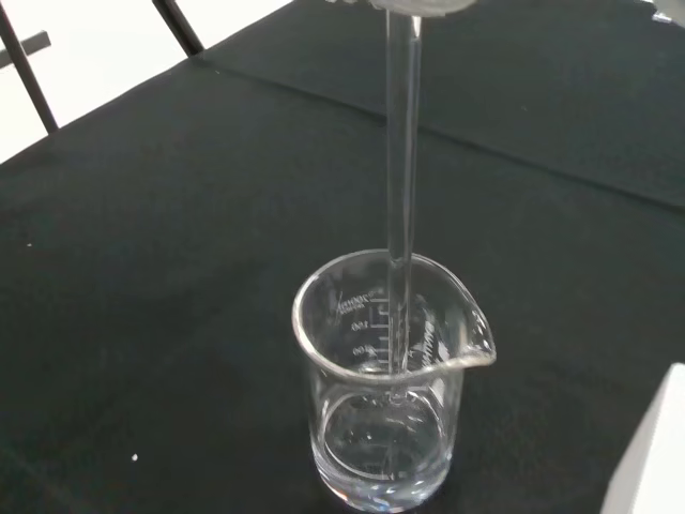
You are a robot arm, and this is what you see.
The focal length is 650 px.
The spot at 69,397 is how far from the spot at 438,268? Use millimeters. About 204mm apart.
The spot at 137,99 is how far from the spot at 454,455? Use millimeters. About 406mm apart.
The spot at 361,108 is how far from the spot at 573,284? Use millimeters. About 237mm apart.
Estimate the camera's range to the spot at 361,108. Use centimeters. 53.4cm or so.
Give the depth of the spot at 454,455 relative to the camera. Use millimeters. It's roughly 304mm from the lens.
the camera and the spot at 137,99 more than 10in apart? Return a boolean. true
